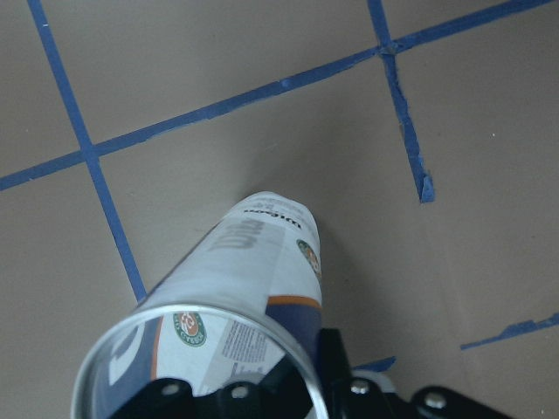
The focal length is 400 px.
Is it an upward or downward move in the gripper's image to point at the can? Reply in plain English.
Head up to aim at the can.
How far must the arm move sideways so the gripper is aligned with the can? Reply in plain English.
I'd say 27 mm to the left.
